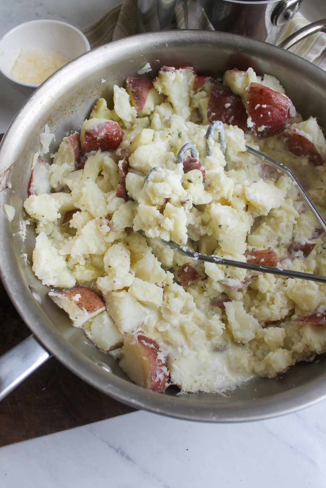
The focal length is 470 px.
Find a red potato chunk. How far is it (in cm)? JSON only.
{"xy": [78, 303], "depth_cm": 32.6}
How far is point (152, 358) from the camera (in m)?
0.320
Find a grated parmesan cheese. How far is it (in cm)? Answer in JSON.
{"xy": [36, 65], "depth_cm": 47.1}
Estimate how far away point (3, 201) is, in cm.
32.2
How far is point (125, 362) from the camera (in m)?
0.333
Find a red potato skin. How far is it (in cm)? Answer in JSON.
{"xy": [269, 112], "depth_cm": 37.1}
